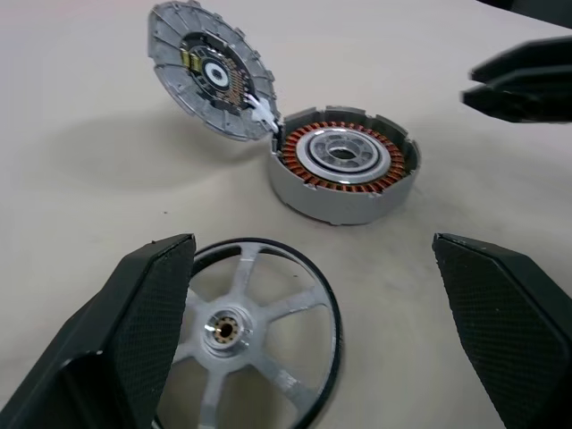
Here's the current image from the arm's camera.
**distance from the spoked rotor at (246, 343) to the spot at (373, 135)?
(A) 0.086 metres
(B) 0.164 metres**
B

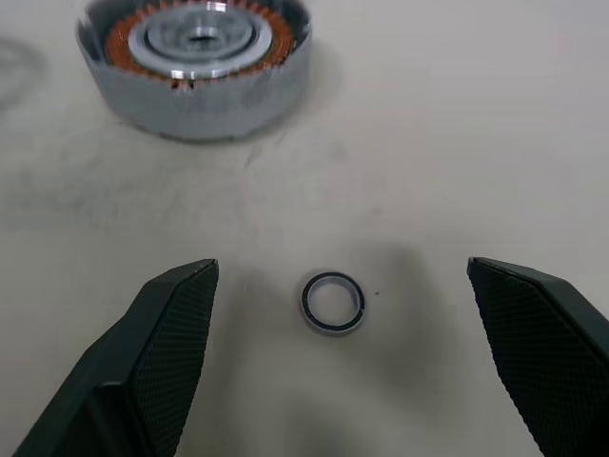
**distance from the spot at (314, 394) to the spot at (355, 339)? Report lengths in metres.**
0.019 metres

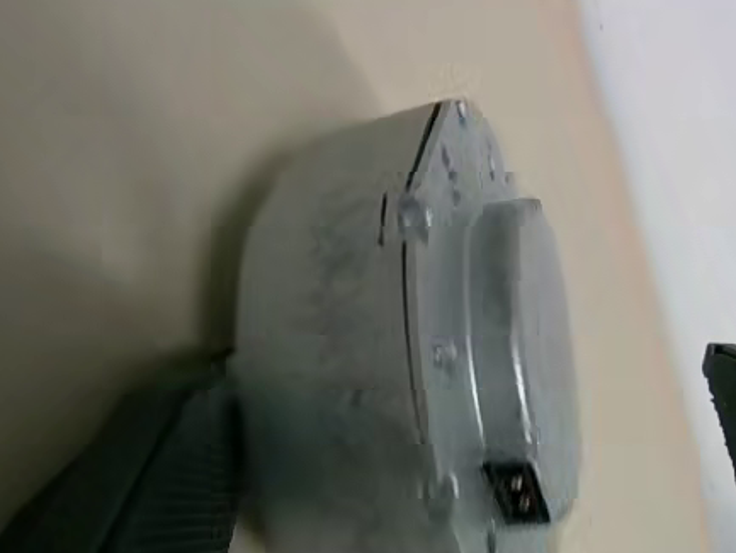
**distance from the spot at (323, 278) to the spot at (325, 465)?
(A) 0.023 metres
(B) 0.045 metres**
A

